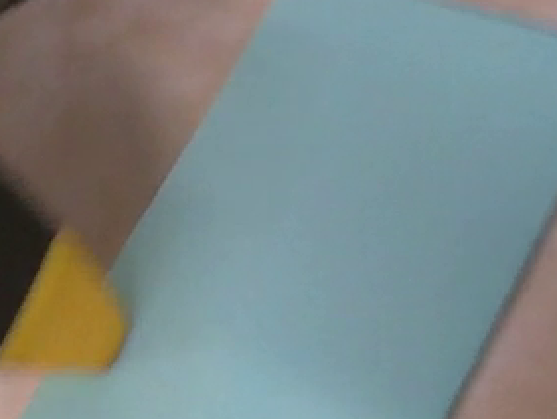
camera to the paper at [318, 331] distance pls
(Unit: centimeters) No need to be exact.
about 21 centimeters
Is the spot at pixel [425, 398] at less than 8 centimeters from the camera?
no
Is the spot at pixel [546, 70] more than 10 centimeters from where the picture was taken?
yes
distance camera the spot at pixel [135, 382]
(Unit: centimeters) No need to be exact.
about 22 centimeters
Roughly how far is the paper at [318, 331] from the spot at pixel [425, 398] in the actual scene? (Unit: centimeters) No need to be exact.
about 3 centimeters
Measure how far the spot at pixel [453, 218] and the spot at pixel [135, 382] are from each other. (Unit: centimeters) No need to be exact.
about 10 centimeters
Of the spot at pixel [257, 129] and the spot at pixel [453, 218], which lies nearer to the camera?
the spot at pixel [453, 218]
